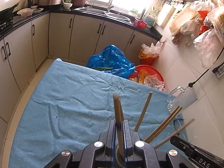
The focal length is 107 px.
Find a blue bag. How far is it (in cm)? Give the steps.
Position in the image: (109, 61)
Edges: (95, 54), (135, 66)
Apparent size = √((135 − 95)² + (66 − 54)²) = 42 px
Actual size ≈ 29.0 cm
Depth = focal length × actual size ÷ apparent size = 107 × 29.0 ÷ 42 = 73.9 cm
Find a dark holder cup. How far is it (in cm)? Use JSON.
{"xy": [120, 160], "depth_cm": 20.1}
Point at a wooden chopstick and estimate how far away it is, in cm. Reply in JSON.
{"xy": [117, 111], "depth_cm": 12.3}
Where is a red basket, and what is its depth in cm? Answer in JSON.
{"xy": [146, 71], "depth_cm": 90.1}
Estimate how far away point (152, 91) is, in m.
0.532
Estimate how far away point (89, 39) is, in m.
1.159
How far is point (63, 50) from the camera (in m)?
1.254
